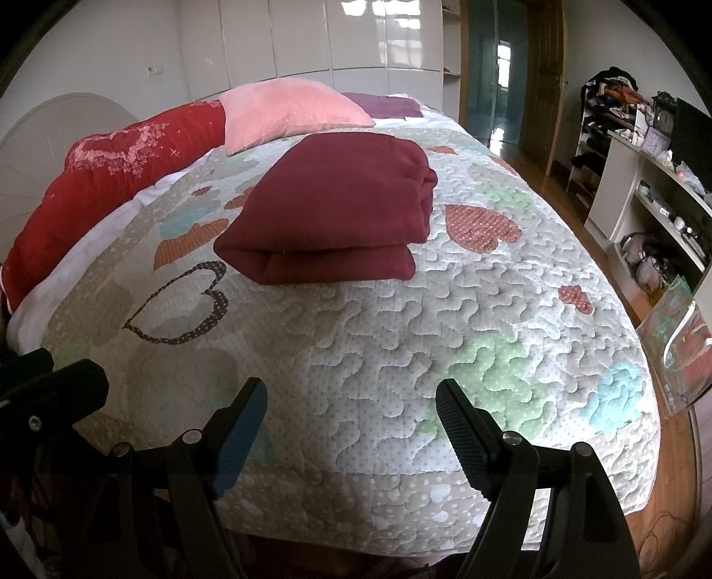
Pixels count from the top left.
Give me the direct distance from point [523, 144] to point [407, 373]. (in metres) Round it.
3.25 metres

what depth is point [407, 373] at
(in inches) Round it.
7 inches

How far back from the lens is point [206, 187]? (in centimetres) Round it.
44 centimetres

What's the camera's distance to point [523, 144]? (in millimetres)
2143 millimetres

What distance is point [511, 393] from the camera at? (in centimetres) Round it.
15 centimetres

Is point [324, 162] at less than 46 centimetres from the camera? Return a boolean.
True

